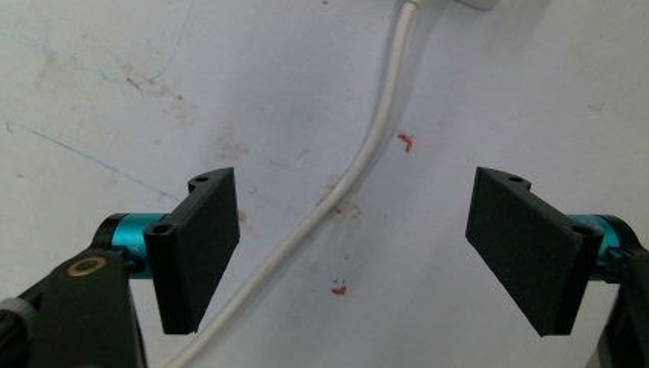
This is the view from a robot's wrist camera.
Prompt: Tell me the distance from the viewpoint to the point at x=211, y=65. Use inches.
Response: roughly 7.9 in

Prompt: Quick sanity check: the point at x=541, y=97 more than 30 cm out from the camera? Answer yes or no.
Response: no

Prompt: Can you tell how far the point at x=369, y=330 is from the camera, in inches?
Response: roughly 7.9 in

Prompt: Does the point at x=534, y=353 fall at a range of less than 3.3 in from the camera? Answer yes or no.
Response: no

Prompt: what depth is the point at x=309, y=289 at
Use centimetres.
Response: roughly 20.3 cm

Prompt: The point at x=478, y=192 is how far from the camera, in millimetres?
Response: roughly 112 mm

